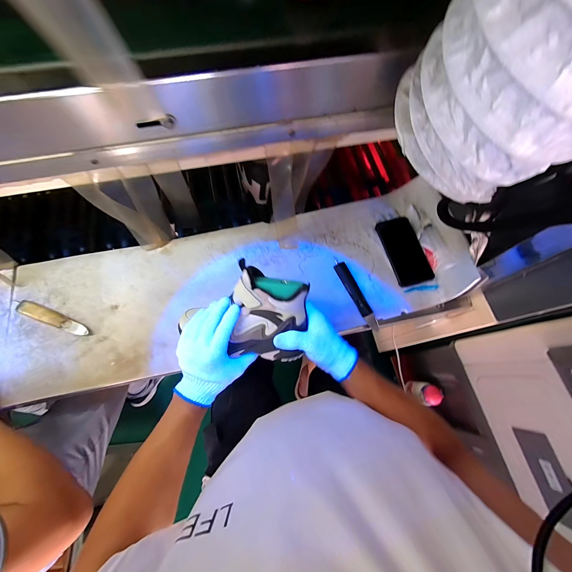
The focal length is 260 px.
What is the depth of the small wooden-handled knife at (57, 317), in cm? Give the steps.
Edge pixels: (18, 303), (90, 334)
Actual span across the line of sight ~ 16.3 cm
Span in pixels = sqrt((90 - 18)**2 + (334 - 303)**2) = 78 px
Distance = focal length * actual span / span in pixels = 260 * 16.3 / 78 = 54.3 cm
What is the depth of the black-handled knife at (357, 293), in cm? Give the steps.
Edge pixels: (337, 262), (376, 330)
Actual span across the line of sight ~ 17.3 cm
Span in pixels = sqrt((376 - 337)**2 + (330 - 262)**2) = 78 px
Distance = focal length * actual span / span in pixels = 260 * 17.3 / 78 = 57.7 cm
